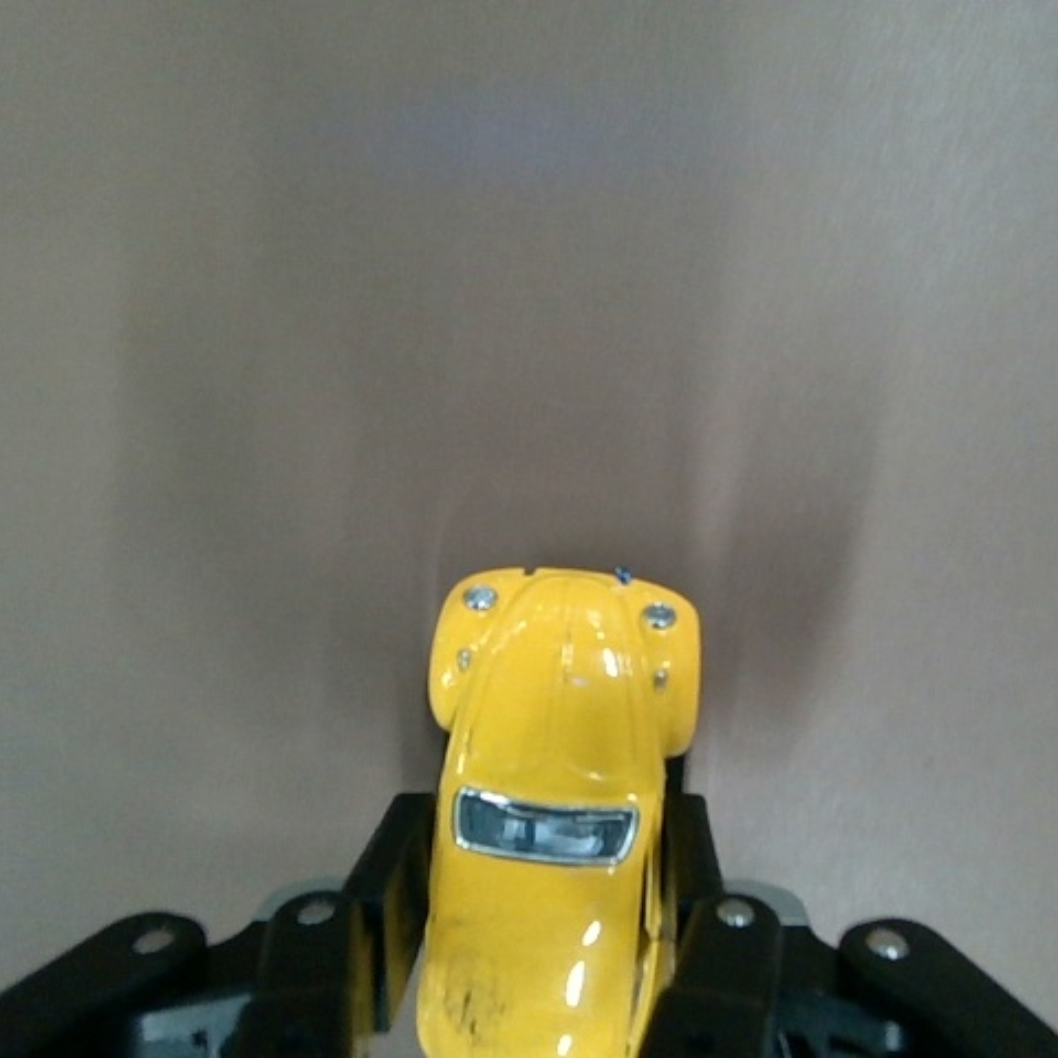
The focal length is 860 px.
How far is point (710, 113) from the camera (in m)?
0.152
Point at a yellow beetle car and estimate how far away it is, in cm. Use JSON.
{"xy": [567, 671], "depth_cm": 14.2}
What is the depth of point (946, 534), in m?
0.158
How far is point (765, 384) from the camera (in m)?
0.157
